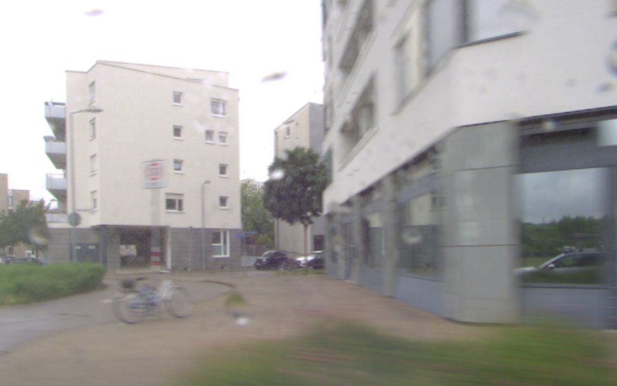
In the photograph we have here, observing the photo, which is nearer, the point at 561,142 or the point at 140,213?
the point at 561,142

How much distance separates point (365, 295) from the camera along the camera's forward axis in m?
15.7

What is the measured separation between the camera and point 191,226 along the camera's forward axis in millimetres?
41482

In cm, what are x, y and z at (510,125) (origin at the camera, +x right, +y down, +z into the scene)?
(332, -105, 906)

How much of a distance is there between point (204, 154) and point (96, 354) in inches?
1565

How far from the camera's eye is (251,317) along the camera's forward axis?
11.1m

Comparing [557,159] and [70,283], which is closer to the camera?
[557,159]

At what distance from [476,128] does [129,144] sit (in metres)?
37.3

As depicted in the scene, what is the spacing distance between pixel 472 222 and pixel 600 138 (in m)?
2.24

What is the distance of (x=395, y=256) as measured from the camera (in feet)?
47.0

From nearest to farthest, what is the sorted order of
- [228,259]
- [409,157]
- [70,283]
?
[409,157] → [70,283] → [228,259]

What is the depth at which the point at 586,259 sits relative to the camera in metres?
8.49

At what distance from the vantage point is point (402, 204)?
45.9 ft

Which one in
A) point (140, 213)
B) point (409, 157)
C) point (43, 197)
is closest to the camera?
point (409, 157)

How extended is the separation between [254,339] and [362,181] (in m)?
11.0

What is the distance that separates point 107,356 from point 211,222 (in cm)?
3934

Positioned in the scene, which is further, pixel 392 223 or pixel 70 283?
pixel 70 283

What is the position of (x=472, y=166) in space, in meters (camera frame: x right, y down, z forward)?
(2.80, -0.42, 9.27)

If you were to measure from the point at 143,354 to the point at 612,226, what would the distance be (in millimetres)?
7328

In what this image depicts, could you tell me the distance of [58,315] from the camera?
1264cm

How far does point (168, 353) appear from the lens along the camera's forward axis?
7.42 meters

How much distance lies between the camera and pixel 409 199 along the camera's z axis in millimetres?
13322

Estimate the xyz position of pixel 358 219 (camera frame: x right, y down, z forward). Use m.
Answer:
(1.83, 0.94, 19.53)
